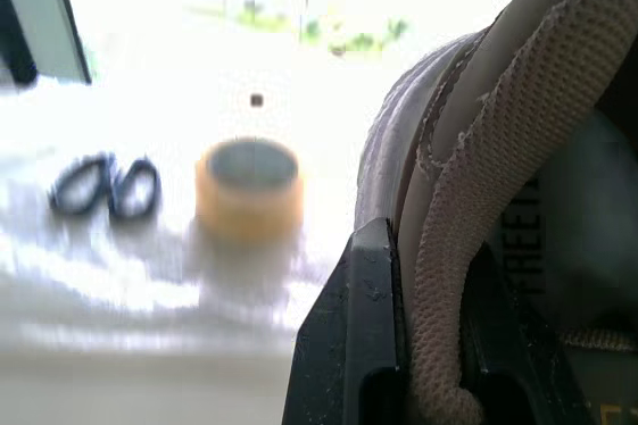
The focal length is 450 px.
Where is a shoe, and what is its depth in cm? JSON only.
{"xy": [557, 139], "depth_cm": 6.2}
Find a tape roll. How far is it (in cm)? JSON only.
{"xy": [248, 180], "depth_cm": 38.0}
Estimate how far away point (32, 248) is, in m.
0.327
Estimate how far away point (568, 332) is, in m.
0.101
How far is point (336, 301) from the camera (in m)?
0.067
